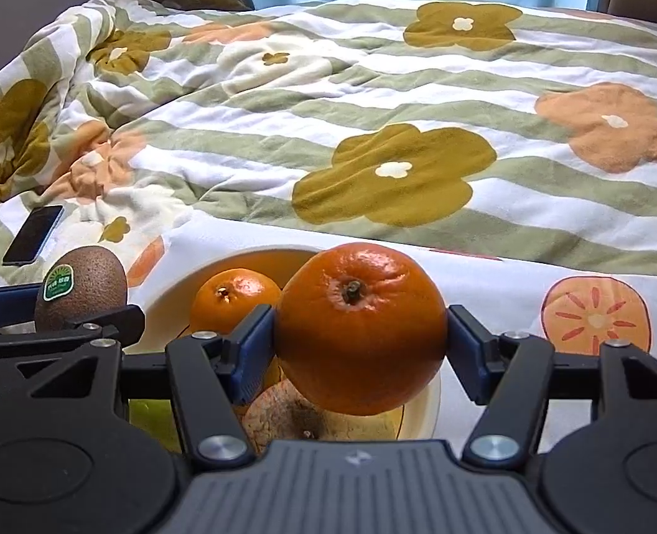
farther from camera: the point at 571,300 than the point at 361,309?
yes

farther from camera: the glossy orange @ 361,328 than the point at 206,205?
no

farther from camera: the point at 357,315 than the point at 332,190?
no

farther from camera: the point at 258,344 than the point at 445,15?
no

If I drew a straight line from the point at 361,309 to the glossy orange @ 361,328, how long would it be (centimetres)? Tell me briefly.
Estimated: 0.5 centimetres.

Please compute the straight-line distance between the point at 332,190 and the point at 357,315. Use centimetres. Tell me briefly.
About 56.6 centimetres.

